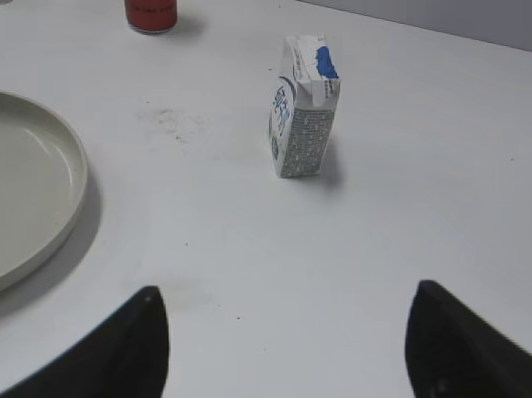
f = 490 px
### am I lined up on the milk to within 4 cm
Return a boolean.
True

### Does the plate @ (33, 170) sit on the left-hand side of the gripper in this picture? Return a boolean.
True

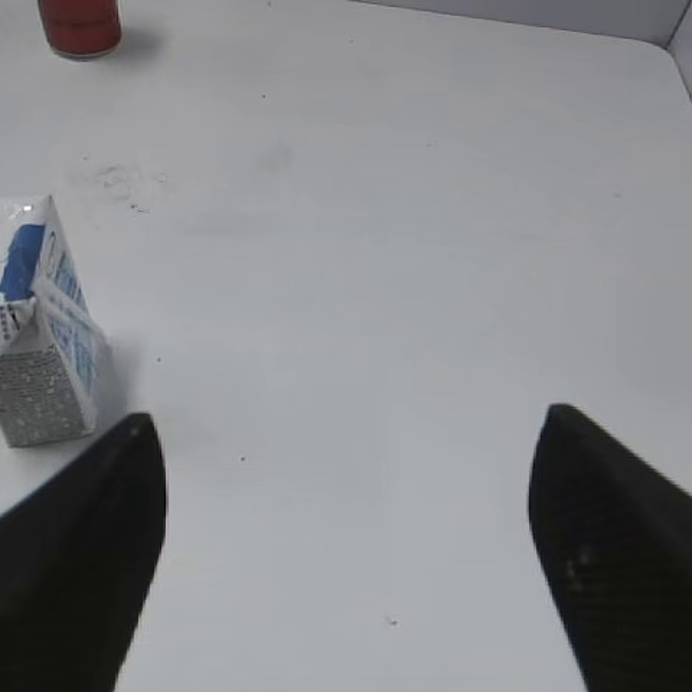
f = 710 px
### Does the milk sit on the left-hand side of the gripper in this picture? Return a boolean.
True

